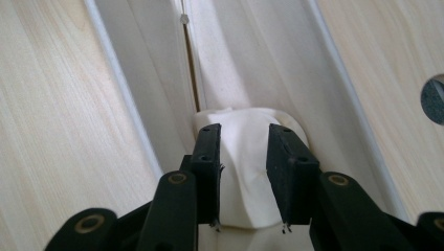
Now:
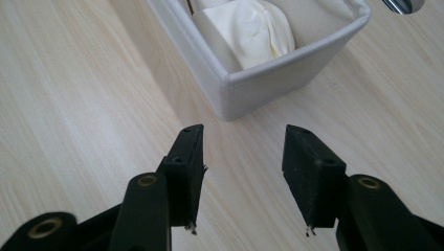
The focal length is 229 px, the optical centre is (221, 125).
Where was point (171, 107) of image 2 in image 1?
hidden
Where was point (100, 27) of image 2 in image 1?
[85, 86]
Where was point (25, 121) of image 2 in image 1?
out of view
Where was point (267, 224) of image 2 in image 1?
out of view
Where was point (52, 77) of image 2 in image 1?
[25, 141]
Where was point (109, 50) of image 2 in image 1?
[94, 118]
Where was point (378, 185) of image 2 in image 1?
on the gripper
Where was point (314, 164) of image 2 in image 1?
on the gripper
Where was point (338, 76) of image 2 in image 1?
hidden
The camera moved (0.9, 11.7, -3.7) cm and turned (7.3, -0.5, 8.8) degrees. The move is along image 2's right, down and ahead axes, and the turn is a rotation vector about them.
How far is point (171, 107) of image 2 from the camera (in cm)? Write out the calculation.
Same point in image 1: hidden, so can't triangulate
Depth ≈ 23.1 cm
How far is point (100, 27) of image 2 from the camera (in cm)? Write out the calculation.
Same point in image 1: (85, 86)
Lens distortion: small
Corrected for the turn = (85, 86) rotated by (-7.3, 0.5, -8.8) degrees = (87, 136)
Disparity in y = 136 − 27 = 109 px
Pixels from centre = 136 − 125 = 11 px
Depth = (focal length × move down − pixels from centre × move ahead) ÷ disparity = (229 × 11.7 − 11 × (-3.7)) ÷ 109 = (2679.3 − (-40.7)) ÷ 109 = 2720 ÷ 109 = 25.0 cm
